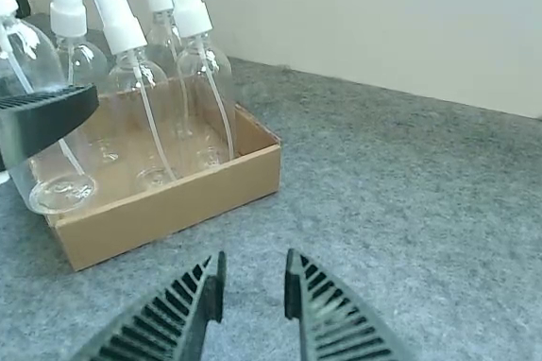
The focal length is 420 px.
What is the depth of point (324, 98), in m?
0.433
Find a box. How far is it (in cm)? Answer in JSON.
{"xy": [119, 220], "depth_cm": 25.6}
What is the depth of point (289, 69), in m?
0.495
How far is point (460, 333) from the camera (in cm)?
22.5
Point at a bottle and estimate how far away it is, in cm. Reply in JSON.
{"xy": [203, 66], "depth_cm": 28.8}
